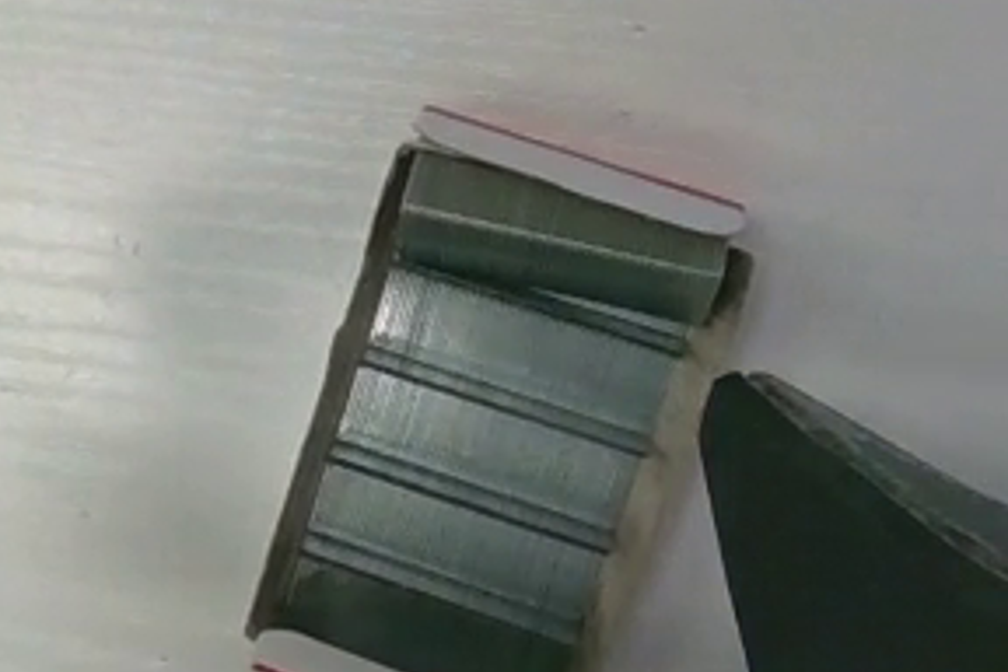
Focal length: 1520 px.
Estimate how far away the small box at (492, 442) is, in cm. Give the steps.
Actual span ≈ 4.5 cm
Endpoints: (324, 389), (674, 500)
Apparent span = √((674 − 324)² + (500 − 389)²) = 367 px
Depth = focal length × actual span / apparent span = 1520 × 4.5 / 367 = 18.6 cm
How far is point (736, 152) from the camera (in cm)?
17.7
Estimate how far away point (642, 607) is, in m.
0.19
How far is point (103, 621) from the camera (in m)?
0.20
